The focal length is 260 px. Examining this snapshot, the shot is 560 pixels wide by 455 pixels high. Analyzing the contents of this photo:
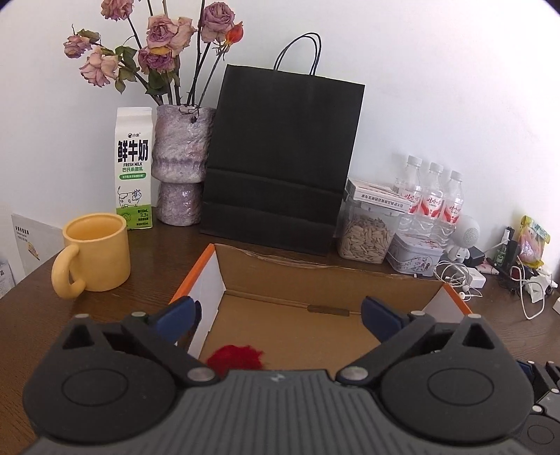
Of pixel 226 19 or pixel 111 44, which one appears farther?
pixel 111 44

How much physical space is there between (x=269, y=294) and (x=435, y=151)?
0.502m

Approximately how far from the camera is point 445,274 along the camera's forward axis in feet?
1.603

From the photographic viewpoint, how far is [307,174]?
45.1 cm

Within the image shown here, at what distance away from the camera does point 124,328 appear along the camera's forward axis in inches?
3.07

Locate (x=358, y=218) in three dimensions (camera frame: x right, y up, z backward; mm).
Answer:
(148, 28, -469)

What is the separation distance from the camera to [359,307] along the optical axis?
33.8 cm

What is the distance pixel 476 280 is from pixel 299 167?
456mm

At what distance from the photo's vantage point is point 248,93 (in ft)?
1.355

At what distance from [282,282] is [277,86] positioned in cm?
33.0

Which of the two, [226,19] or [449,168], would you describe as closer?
[226,19]

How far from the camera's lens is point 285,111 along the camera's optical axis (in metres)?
0.419

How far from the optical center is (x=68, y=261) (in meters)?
0.225

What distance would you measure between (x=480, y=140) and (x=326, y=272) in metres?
0.565

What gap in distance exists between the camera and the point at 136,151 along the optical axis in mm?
403

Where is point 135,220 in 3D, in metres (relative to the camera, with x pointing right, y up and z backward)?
(-0.276, 0.026, -0.453)

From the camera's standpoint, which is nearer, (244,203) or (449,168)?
(244,203)
